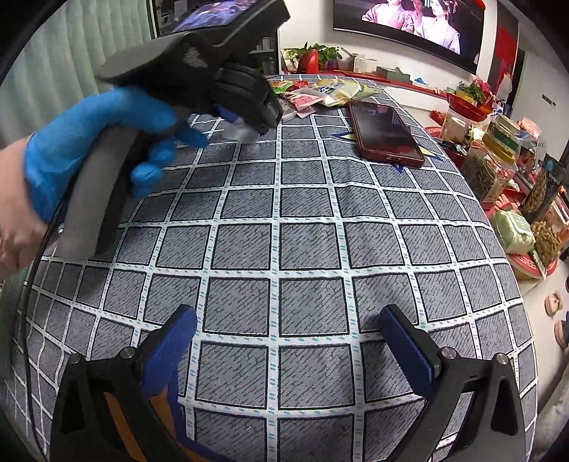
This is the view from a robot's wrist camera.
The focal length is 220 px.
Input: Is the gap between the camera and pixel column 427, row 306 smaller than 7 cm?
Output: Nope
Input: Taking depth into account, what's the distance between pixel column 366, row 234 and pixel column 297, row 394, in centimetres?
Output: Roughly 10.5 cm in a straight line.
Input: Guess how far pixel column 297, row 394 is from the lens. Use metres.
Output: Maybe 0.087 m.
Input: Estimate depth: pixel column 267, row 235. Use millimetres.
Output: Its depth is about 141 mm.
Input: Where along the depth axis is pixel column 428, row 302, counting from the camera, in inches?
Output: I'd estimate 4.3 in.
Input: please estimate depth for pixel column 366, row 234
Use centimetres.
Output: Pixel column 366, row 234 sits about 13.9 cm away.
